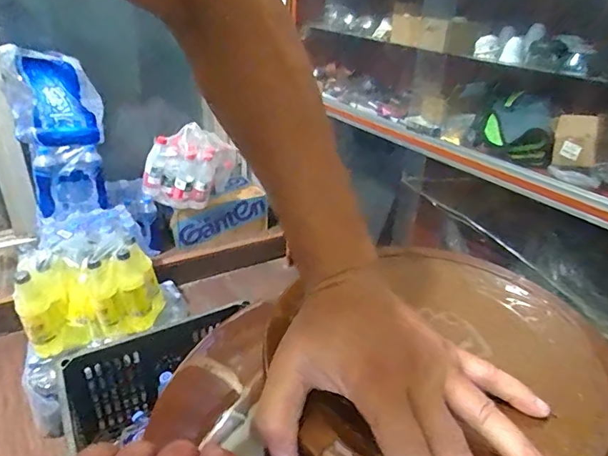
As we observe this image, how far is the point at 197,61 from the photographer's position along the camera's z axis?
298mm

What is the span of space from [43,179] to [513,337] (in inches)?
60.11

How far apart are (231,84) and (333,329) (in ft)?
0.566

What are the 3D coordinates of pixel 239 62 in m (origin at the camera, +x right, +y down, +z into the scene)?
(-0.041, -0.108, 0.288)

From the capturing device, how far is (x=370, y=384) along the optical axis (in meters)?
0.228

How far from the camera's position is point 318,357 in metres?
0.247

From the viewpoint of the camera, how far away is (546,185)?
87.7cm

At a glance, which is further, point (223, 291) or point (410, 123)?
point (223, 291)

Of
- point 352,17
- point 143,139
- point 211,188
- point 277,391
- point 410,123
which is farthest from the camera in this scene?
point 143,139

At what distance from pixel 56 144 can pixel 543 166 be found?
4.573ft

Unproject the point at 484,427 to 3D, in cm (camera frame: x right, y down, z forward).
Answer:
(9.4, 10.3, 22.2)

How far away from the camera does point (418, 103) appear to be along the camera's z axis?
122.6 cm

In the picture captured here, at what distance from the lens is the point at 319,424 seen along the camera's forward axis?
24.1 cm

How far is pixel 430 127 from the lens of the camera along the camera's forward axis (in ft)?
3.775

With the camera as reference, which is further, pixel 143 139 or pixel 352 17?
pixel 143 139

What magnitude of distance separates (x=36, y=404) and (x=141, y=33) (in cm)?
167.9

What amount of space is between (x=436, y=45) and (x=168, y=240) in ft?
4.296

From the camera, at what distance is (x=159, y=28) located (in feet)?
6.878

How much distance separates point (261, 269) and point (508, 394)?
1.667m

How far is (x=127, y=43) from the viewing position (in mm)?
2114

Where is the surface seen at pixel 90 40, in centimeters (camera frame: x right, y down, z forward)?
(-98.2, -86.9, 209.2)

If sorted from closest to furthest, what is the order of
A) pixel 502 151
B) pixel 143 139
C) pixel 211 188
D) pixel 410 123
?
pixel 502 151
pixel 410 123
pixel 211 188
pixel 143 139

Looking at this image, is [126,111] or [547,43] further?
[126,111]
